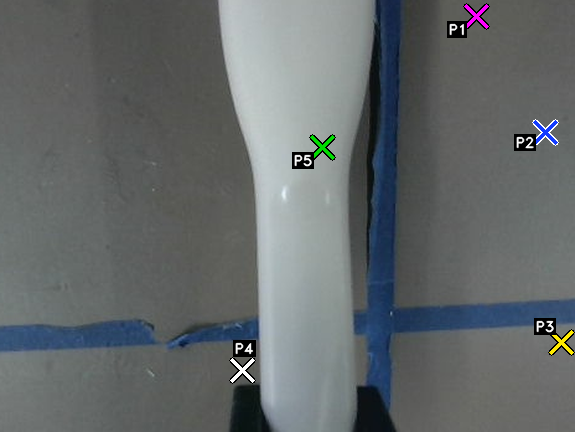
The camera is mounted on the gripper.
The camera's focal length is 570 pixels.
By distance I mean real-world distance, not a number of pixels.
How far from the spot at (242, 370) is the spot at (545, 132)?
14.0 cm

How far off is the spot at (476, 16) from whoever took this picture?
19.2 cm from the camera.

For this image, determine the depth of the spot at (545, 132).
I'd estimate 20.4 cm.

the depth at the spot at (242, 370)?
It's roughly 21.6 cm from the lens.

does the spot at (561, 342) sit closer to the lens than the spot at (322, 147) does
no

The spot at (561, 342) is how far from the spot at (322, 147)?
14.7 cm or so.

